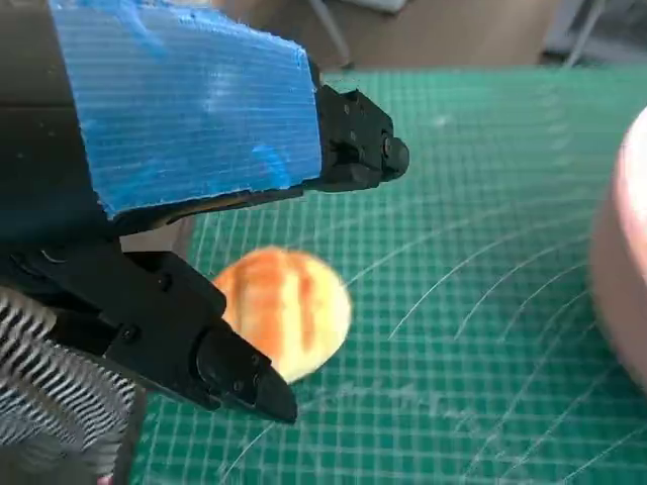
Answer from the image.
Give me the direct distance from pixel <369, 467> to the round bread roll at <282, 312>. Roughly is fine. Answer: about 9 cm
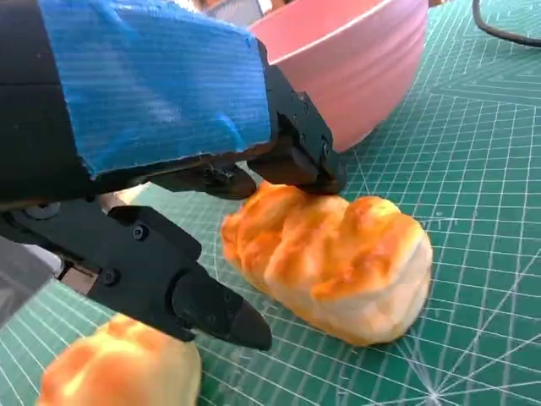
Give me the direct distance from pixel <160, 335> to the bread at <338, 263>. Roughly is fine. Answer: about 9 cm
